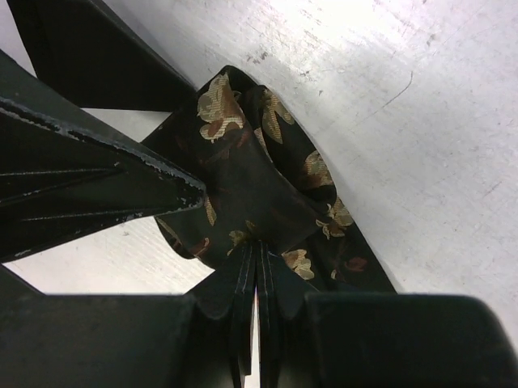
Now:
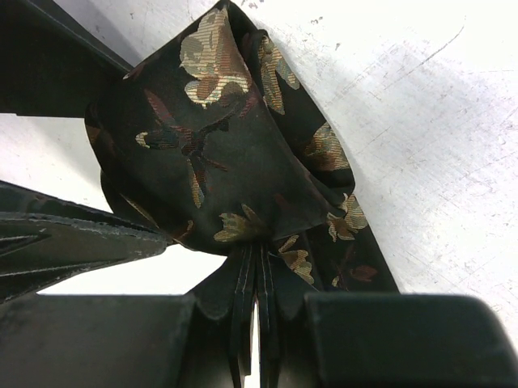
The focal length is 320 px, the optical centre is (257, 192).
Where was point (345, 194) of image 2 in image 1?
[328, 204]
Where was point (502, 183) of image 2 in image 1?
[449, 197]
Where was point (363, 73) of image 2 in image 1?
[340, 113]
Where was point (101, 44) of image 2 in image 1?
moved
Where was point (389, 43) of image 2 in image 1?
[359, 91]
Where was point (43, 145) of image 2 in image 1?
hidden
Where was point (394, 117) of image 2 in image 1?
[365, 146]
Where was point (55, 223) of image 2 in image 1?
moved
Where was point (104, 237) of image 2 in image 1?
moved
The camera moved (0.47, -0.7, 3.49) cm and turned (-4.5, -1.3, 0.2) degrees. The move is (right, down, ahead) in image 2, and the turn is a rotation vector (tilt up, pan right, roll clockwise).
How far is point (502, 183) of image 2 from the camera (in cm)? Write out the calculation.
In image 1: (449, 197)
Lens distortion: small
Without the rotation = (449, 197) rotated by (4.5, 1.3, -0.2) degrees = (459, 171)
Parallax in x = 459 - 502 = -43 px
Pixels from centre = 459 - 257 = 202 px
Depth = (focal length * move right - pixels from centre * move ahead) / parallax = (320 * 0.47 - 202 * 3.49) / (-43) = (150.4 - 704.98) / (-43) = -554.58 / (-43) = 12.9 cm
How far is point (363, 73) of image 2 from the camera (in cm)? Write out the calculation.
In image 1: (340, 113)
Lens distortion: small
Without the rotation = (340, 113) rotated by (4.5, 1.3, -0.2) degrees = (349, 85)
Parallax in x = 349 - 363 = -14 px
Pixels from centre = 349 - 257 = 92 px
Depth = (focal length * move right - pixels from centre * move ahead) / parallax = (320 * 0.47 - 92 * 3.49) / (-14) = (150.4 - 321.08) / (-14) = -170.68 / (-14) = 12.2 cm
